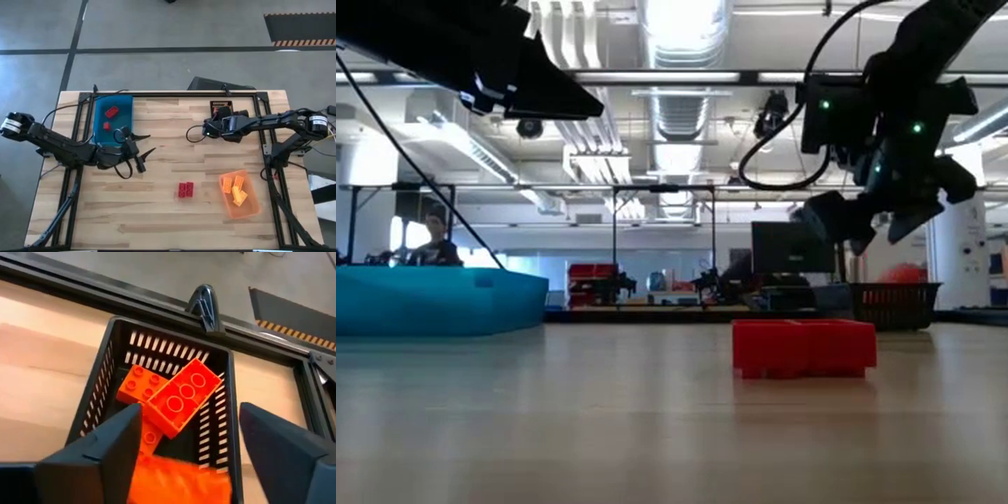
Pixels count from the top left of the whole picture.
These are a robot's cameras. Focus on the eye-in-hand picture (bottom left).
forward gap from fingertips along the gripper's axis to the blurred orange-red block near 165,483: 17 millimetres
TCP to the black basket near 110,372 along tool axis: 98 millimetres
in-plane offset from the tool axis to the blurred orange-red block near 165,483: left 17 millimetres, down 60 millimetres
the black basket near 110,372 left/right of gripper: left
